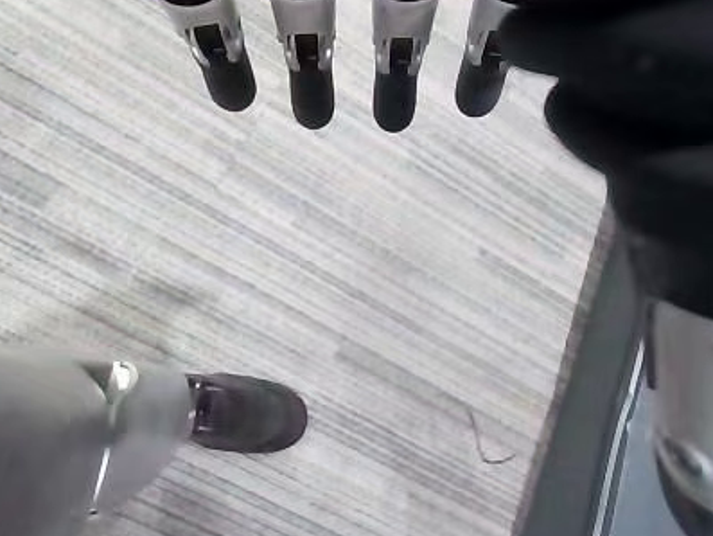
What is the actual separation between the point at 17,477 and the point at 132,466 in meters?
0.115

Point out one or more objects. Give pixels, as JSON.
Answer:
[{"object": "thin dark thread", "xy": [475, 427]}]

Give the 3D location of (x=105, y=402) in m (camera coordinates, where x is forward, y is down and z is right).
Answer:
(0.234, 0.055, -0.104)

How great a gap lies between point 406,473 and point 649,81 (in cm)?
56.4

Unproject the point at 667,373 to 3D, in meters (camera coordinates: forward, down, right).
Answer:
(0.089, 0.017, 0.051)

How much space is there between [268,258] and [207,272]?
0.210ft

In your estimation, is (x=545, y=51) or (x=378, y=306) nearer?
(x=545, y=51)

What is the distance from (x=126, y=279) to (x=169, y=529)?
0.232m

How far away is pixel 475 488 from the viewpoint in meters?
0.585

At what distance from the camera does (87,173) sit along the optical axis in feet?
1.807

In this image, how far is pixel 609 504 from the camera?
484 millimetres

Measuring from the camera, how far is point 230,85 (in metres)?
0.160

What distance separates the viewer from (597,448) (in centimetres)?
52.6

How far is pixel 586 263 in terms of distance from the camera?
69.7cm

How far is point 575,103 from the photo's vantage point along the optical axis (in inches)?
2.81

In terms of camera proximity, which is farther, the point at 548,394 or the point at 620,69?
the point at 548,394

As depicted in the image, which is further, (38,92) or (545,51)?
(38,92)

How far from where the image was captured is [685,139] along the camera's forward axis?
0.062 meters
